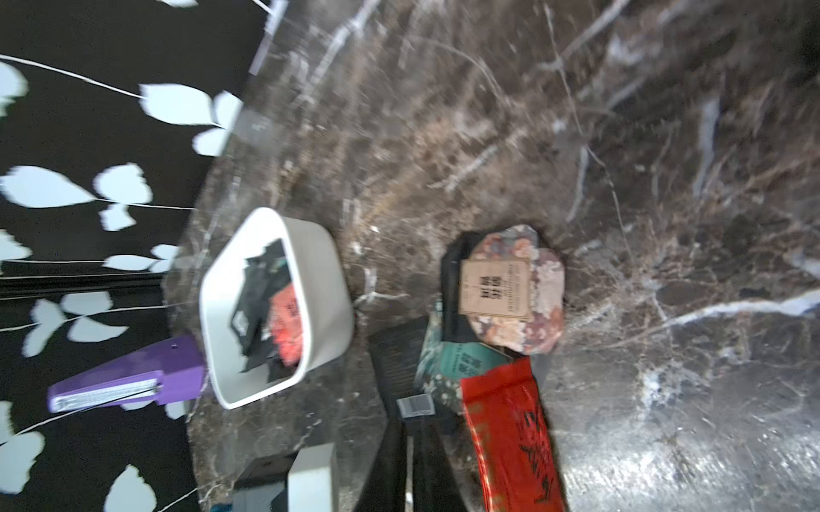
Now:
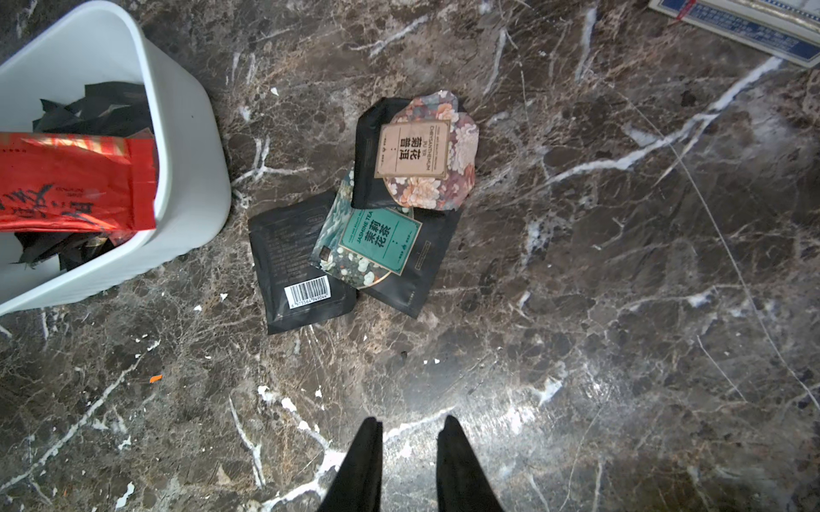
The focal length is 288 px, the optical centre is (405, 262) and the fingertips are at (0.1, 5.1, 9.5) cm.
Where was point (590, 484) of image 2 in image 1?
out of view
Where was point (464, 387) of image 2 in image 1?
out of view
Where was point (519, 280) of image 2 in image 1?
[637, 438]
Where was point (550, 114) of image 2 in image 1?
[660, 241]
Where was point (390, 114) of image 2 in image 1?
[469, 249]
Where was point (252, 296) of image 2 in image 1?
[375, 399]
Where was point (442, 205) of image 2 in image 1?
[529, 349]
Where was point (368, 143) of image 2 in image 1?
[452, 278]
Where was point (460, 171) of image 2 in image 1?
[546, 314]
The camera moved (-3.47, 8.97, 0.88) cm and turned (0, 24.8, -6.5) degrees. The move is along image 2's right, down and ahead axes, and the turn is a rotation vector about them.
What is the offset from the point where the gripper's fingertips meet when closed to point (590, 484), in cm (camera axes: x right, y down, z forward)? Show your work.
In image 1: out of view, so can't triangulate
Estimated depth ~ 17.5 cm
Right of the camera ~ 11.3 cm
Down from the camera ~ 12.6 cm
From the fingertips = (right, down, depth) - fingertips = (11.3, 12.6, 17.5) - (0.1, 5.1, 9.5) = (11.2, 7.5, 8.0) cm
Is that point where the fingertips would close? no
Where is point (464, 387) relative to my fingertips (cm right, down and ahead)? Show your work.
In image 1: out of view, so can't triangulate
Estimated depth ~ 19.4 cm
Right of the camera ~ 4.0 cm
Down from the camera ~ 7.8 cm
From the fingertips = (right, down, depth) - fingertips = (4.0, 7.8, 19.4) - (0.1, 5.1, 9.5) = (3.9, 2.7, 9.9) cm
Is that point where the fingertips would close? no
